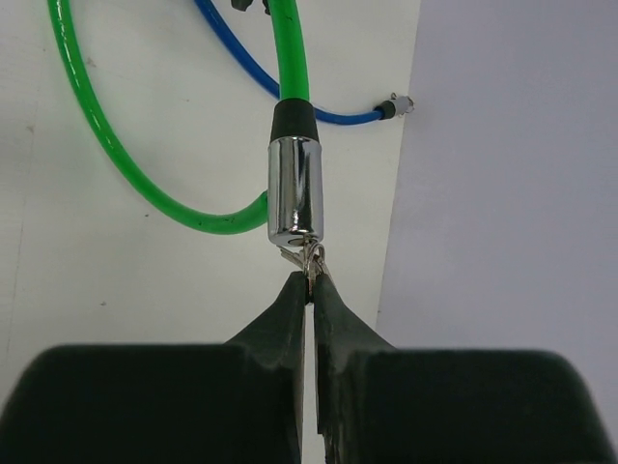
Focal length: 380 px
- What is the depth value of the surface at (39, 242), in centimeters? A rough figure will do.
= 25
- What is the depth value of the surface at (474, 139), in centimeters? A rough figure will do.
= 50
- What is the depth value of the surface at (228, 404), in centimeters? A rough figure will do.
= 3
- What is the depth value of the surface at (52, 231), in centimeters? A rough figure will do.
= 25
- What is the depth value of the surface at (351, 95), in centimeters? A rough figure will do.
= 47
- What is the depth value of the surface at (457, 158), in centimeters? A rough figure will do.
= 52
